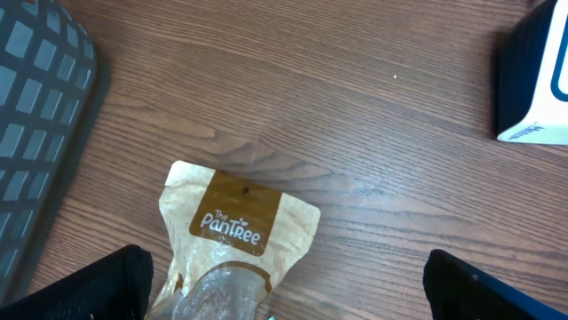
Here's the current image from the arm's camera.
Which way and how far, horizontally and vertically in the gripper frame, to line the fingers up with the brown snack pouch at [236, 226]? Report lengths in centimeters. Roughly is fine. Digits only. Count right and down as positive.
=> [-4, 9]
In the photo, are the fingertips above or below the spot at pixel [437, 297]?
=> Above
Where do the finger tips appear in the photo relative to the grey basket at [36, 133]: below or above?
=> Below
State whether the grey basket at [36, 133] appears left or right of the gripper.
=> left
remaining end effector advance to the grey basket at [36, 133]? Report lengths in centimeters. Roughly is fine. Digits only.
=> 15
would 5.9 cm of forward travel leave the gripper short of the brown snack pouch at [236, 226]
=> Yes
